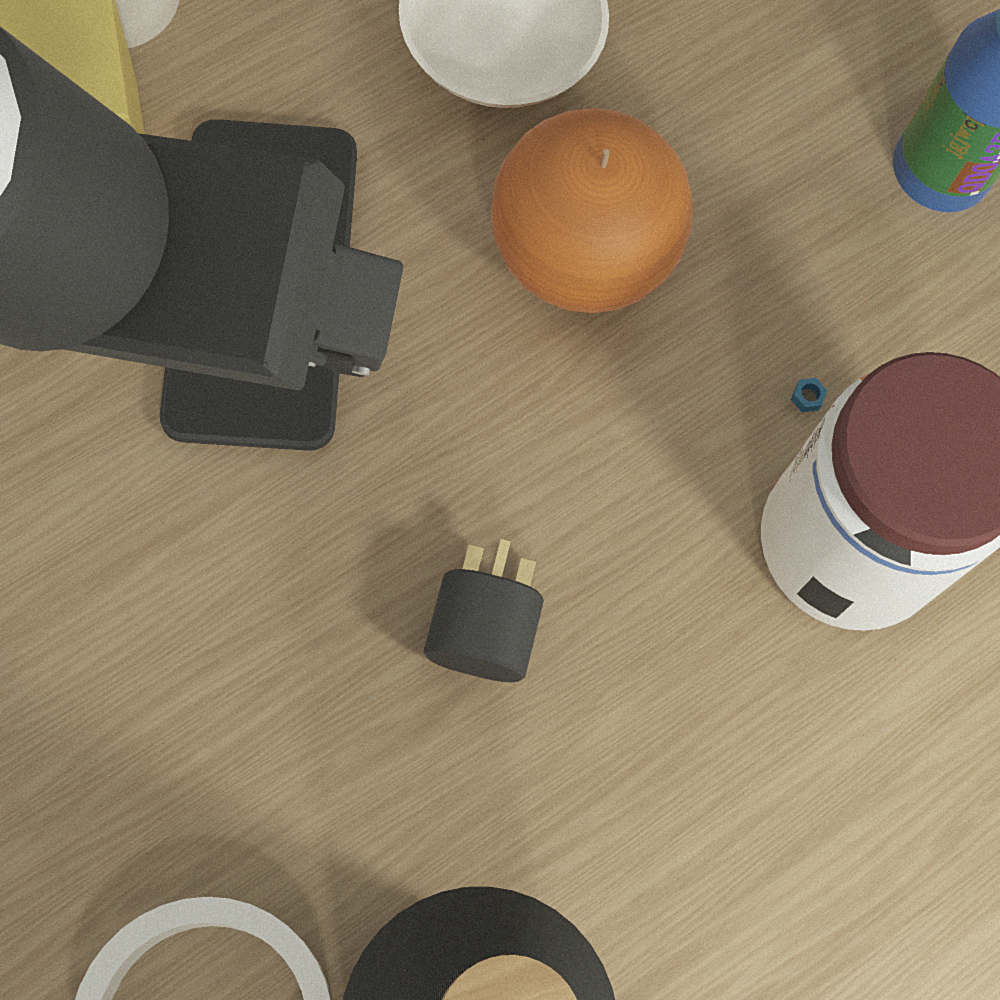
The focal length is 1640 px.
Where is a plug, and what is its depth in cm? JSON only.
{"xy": [485, 619], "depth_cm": 63.4}
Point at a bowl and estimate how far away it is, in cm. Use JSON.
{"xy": [505, 46], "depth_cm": 74.8}
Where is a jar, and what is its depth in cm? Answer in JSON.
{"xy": [890, 493], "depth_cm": 56.9}
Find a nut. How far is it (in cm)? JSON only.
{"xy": [813, 387], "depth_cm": 70.7}
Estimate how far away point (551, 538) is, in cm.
68.3
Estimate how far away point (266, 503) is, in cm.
67.9
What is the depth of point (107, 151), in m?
0.344
